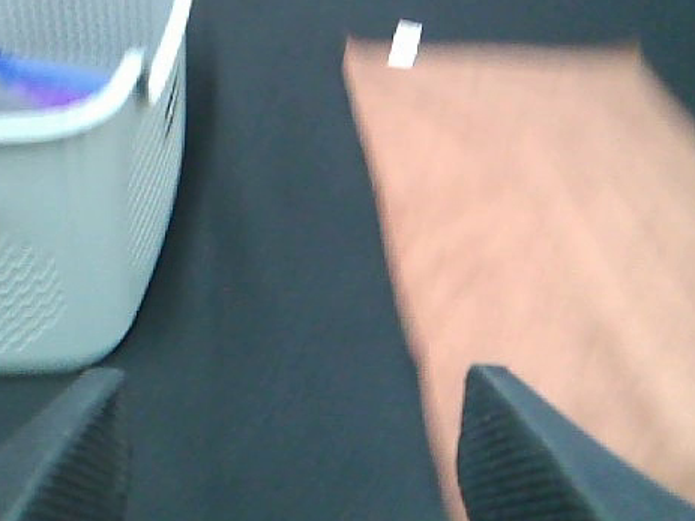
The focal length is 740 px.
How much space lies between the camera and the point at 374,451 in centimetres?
44.4

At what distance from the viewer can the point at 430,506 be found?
425 millimetres

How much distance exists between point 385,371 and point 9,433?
0.228 meters

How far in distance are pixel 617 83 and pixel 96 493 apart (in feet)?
2.576

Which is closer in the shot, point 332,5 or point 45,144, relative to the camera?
point 45,144

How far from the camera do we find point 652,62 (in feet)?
2.709

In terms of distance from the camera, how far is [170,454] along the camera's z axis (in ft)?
1.383

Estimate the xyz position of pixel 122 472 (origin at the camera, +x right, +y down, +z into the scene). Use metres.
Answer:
(-0.035, 0.033, 0.115)

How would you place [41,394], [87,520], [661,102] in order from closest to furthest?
[87,520]
[41,394]
[661,102]

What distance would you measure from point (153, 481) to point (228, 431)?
51mm

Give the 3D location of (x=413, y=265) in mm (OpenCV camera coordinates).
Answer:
(49, 3, 559)

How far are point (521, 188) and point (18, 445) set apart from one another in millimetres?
590

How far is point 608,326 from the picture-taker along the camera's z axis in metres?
0.543

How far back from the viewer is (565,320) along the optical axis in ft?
1.775

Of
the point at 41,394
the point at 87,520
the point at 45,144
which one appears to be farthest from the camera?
the point at 41,394

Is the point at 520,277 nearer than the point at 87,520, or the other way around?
the point at 87,520

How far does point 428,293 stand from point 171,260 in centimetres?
18.7

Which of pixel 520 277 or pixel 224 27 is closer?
pixel 520 277

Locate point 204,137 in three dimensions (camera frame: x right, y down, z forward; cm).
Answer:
(-12.5, -10.8, 63.9)

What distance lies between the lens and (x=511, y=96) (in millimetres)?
748

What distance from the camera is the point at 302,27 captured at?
0.794 m

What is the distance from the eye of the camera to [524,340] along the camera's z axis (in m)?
0.523

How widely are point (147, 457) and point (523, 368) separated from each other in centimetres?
24.8
